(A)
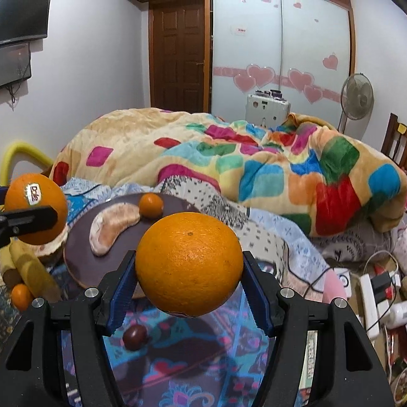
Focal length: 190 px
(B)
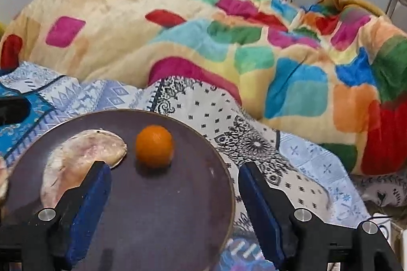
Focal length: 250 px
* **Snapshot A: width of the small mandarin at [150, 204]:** 3.8 centimeters.
